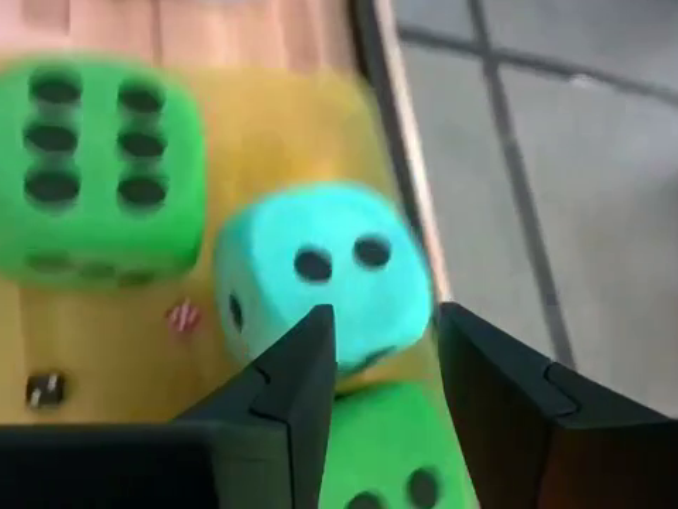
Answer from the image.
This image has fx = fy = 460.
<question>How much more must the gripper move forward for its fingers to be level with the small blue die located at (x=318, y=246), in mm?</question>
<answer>89</answer>
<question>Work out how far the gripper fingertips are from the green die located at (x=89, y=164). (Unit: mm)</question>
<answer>131</answer>
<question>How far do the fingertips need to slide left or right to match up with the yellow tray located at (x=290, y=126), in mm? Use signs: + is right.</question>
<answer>-53</answer>
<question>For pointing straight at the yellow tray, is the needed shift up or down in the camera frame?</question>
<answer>up</answer>
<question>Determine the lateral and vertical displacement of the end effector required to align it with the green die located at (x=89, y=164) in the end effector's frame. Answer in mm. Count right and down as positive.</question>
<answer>[-106, -28]</answer>
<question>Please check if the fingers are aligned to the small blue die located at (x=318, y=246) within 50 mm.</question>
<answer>yes</answer>
